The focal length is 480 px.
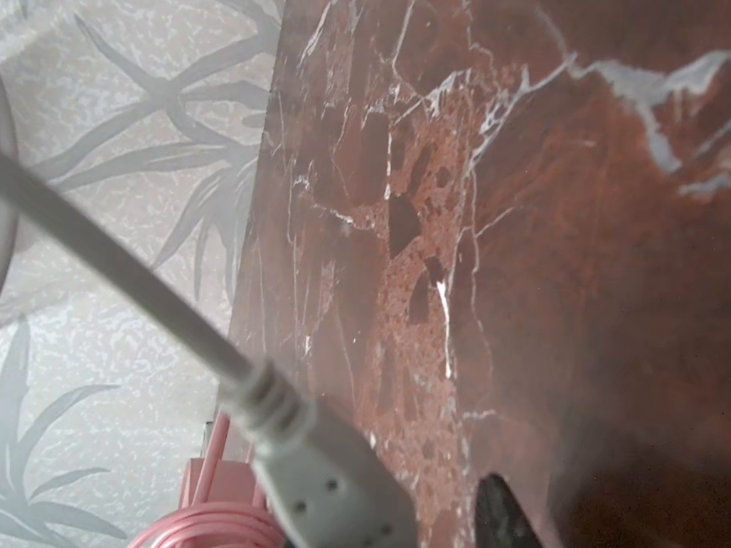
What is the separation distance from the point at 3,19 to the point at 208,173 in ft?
0.865

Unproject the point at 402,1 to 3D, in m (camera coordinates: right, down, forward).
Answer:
(0.016, -0.112, 0.200)

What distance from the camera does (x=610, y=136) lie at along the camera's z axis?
0.292 feet

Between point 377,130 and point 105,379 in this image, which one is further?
point 105,379

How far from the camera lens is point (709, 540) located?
6.9 centimetres

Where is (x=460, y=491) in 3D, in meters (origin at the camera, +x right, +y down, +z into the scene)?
(0.025, 0.052, 0.129)

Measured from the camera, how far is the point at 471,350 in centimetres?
13.0

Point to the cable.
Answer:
(116, 254)

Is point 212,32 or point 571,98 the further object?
point 212,32

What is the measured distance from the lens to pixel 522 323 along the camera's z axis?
11.1 cm

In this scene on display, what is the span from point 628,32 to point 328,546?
99mm

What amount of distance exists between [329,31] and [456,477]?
290 millimetres

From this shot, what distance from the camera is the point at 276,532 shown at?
242 millimetres

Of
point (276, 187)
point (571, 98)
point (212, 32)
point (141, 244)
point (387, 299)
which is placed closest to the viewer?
point (571, 98)

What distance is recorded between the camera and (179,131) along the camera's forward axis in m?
0.630

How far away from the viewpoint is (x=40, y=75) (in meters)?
0.573

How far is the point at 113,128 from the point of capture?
0.611 m
